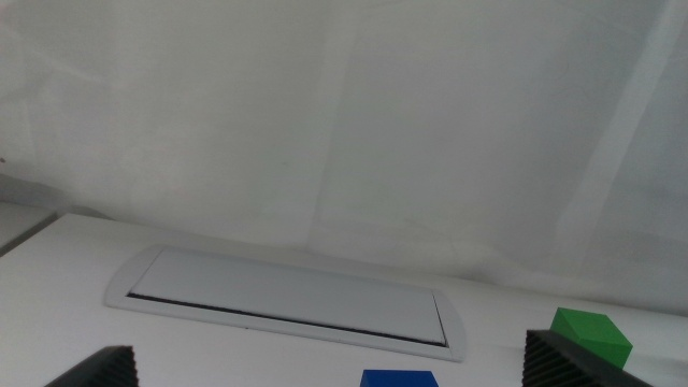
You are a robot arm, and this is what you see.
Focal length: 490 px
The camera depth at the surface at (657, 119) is 526 mm.
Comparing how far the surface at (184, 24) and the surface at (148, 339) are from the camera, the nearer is the surface at (148, 339).
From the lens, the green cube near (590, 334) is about 412 mm away.
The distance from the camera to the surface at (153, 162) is 548 mm.
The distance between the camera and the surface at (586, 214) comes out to 568 mm.
